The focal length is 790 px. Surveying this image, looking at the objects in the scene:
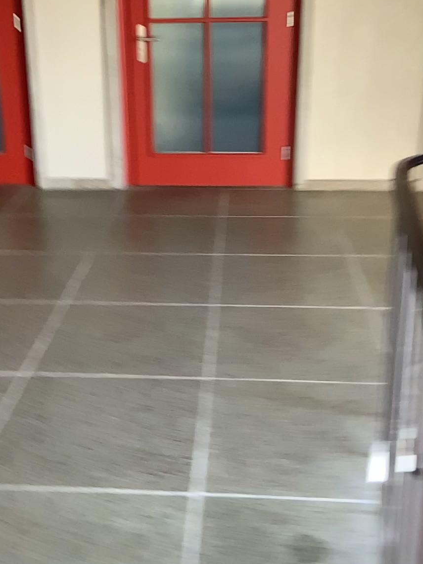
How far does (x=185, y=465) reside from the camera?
95.4 inches

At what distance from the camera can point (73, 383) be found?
9.47 feet

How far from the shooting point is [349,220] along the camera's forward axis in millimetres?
4677

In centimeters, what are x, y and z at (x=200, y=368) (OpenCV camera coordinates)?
(-4, 33, 300)

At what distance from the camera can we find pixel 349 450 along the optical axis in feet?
8.20

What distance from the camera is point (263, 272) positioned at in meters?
3.90

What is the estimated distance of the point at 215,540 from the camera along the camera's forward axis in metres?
2.12

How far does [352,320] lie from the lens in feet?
11.1

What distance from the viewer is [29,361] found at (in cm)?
305

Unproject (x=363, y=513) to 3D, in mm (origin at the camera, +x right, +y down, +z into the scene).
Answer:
(416, 634, 2213)

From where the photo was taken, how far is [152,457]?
8.07 feet

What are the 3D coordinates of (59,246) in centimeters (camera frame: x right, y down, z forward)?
(-83, -19, 429)
